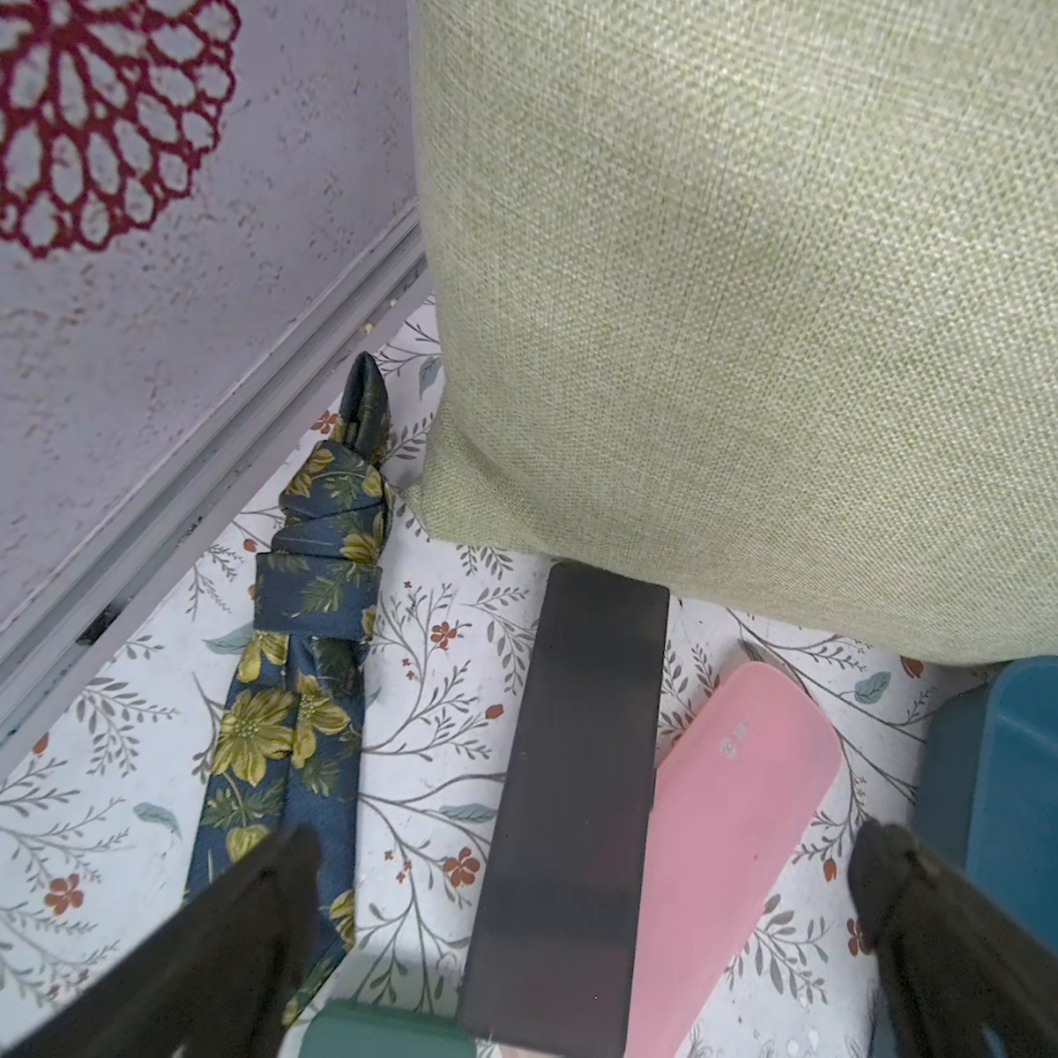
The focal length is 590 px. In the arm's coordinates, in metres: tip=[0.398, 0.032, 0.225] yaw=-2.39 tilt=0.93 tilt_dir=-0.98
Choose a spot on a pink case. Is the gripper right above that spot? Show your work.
Pink case: at (747, 773)
Going straight down, the gripper lands at: (514, 836)
Error right in the image ≈ 0.118 m
Error up in the image ≈ 0.025 m
Image right, in the arm's axes = (cos(yaw), sin(yaw)) = (cos(-2.39), sin(-2.39)) = (-0.731, -0.683)
Image up, in the arm's axes = (-sin(yaw), cos(yaw)) = (0.683, -0.731)
Move = error right · image right + error up · image up = 0.118 · (-0.731, -0.683) + 0.025 · (0.683, -0.731) = (-0.069, -0.099) m
Goal = tip + move = (0.398, 0.032) + (-0.069, -0.099) = (0.329, -0.067) m
Distance to move = √((-0.069)² + (-0.099)²) = 0.121 m
Lined up (within 0.02 m)? 0.121 ≥ 0.02, so no
